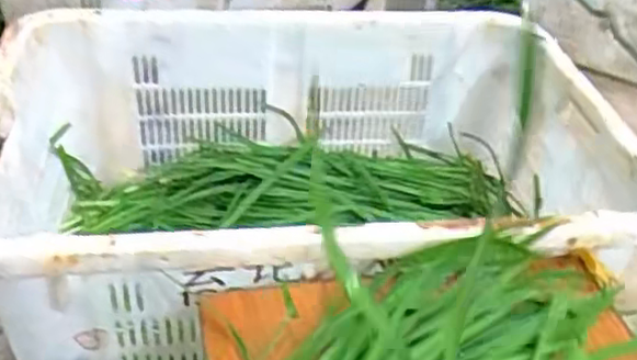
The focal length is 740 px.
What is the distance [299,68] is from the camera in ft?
3.118

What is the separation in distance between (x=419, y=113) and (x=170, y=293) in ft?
1.586

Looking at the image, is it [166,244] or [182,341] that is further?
[182,341]

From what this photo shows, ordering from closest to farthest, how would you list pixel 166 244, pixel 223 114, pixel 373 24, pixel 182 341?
pixel 166 244 → pixel 182 341 → pixel 373 24 → pixel 223 114

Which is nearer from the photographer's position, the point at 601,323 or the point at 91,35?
the point at 601,323

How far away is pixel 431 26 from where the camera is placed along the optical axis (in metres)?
0.933

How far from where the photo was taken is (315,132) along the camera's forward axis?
104.6cm

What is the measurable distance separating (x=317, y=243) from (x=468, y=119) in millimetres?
546

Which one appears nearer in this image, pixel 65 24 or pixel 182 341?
pixel 182 341

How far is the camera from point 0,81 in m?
0.809

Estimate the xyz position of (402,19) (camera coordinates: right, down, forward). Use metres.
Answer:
(0.103, -0.194, 0.924)

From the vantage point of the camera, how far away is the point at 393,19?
922 mm

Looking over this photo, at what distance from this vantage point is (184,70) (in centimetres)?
95.4

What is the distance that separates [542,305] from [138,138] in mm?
611

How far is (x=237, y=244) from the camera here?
0.598 m

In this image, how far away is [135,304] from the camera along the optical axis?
0.657m

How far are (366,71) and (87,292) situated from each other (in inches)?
18.62

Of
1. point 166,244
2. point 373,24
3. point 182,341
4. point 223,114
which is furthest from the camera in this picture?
point 223,114

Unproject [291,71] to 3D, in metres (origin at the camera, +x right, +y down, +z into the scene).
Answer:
(-0.034, -0.134, 0.957)

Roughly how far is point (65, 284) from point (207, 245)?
0.135 metres

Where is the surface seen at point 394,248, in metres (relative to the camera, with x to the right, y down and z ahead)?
(0.064, 0.058, 0.623)

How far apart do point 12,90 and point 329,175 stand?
382mm

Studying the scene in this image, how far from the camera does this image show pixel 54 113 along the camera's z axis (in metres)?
0.953
